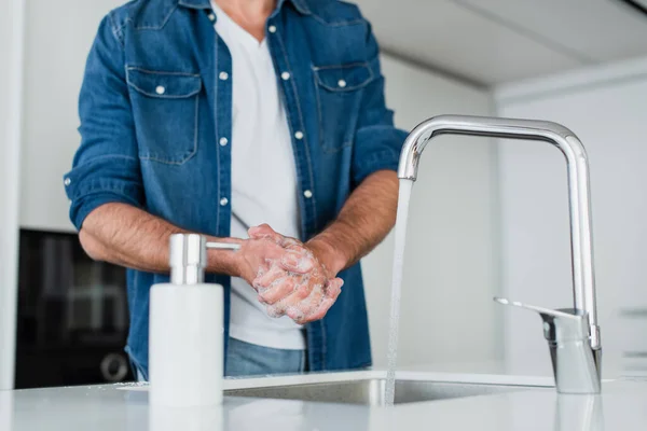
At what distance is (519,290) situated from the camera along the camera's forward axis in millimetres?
3609

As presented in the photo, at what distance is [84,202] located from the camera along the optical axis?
50.1 inches

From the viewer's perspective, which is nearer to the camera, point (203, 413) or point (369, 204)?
point (203, 413)

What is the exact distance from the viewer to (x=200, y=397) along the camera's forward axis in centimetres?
68

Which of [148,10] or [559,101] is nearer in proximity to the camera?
[148,10]

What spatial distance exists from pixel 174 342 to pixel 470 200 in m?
2.96

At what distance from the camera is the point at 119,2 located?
2.18 metres

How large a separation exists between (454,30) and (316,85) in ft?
5.12

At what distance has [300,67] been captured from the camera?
1.46 metres

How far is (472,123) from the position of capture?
0.85 metres

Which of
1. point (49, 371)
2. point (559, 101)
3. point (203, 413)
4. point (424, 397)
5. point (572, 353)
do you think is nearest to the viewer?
point (203, 413)

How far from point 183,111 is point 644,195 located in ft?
8.14

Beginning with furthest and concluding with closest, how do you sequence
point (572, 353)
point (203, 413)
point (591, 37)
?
1. point (591, 37)
2. point (572, 353)
3. point (203, 413)

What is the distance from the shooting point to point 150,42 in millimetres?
1393

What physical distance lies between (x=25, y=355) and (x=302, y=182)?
0.91 meters

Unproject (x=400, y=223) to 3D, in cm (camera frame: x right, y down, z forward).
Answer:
(8, 1, 89)

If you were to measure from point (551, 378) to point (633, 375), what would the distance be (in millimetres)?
119

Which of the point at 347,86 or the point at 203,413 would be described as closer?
the point at 203,413

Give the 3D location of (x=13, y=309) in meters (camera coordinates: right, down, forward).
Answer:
(-0.70, 0.21, 1.88)

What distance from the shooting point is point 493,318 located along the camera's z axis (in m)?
3.58

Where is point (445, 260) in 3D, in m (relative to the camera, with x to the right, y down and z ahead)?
(0.48, 0.18, 3.30)

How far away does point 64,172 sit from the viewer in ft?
6.59

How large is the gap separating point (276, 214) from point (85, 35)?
992 millimetres
